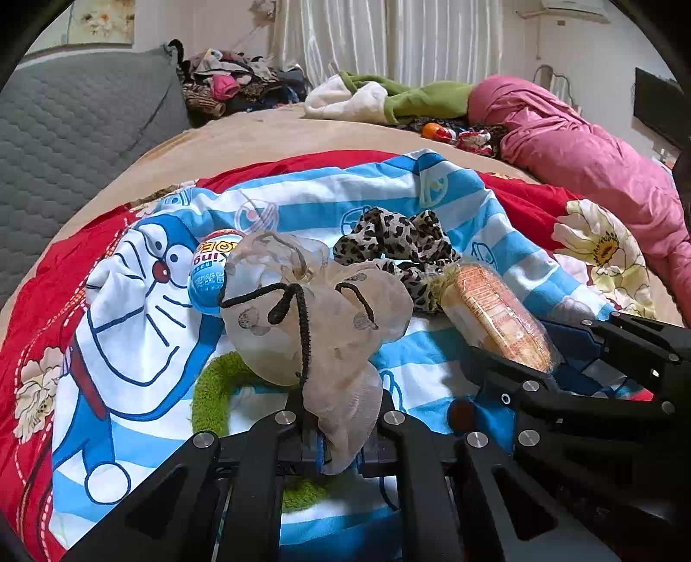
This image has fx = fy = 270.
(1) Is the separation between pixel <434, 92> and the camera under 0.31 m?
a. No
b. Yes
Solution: a
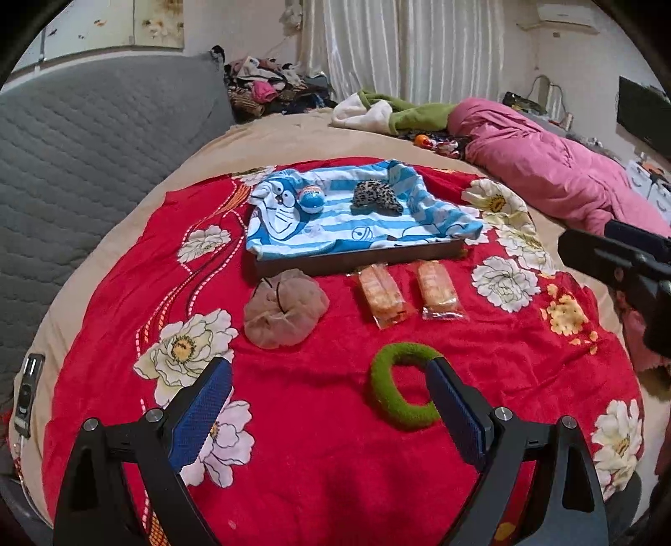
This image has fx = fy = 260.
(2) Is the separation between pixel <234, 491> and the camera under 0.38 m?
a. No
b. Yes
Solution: b
